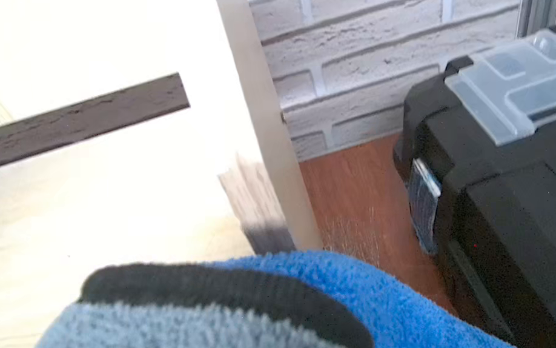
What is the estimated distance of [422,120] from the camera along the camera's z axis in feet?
1.017

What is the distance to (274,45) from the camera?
48.9cm

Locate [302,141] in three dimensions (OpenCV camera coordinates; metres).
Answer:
(0.037, -0.042, 0.575)

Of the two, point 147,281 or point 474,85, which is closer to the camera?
point 147,281

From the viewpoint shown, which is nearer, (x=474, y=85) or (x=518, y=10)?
(x=474, y=85)

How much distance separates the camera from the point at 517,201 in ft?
0.760

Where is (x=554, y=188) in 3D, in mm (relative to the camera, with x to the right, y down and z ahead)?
(167, 8, 227)

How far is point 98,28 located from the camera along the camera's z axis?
0.200 metres

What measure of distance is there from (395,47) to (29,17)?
1.345ft

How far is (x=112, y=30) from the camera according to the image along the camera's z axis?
20.2cm

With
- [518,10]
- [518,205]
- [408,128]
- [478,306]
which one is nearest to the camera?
[518,205]

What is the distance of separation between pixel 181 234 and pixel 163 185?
0.122ft

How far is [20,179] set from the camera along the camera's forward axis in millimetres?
264

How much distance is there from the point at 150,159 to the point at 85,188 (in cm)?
3.8

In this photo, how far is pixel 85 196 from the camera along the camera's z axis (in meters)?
0.237

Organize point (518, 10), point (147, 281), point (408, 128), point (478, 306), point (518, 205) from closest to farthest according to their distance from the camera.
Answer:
1. point (147, 281)
2. point (518, 205)
3. point (478, 306)
4. point (408, 128)
5. point (518, 10)

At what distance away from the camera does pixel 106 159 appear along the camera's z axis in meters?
0.255

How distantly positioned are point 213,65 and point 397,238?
0.395 meters

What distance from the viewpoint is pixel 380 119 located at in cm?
56.4

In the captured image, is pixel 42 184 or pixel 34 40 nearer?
pixel 34 40

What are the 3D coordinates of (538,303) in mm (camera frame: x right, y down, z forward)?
(141, 65, 202)

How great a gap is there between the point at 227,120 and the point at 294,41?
0.421 m
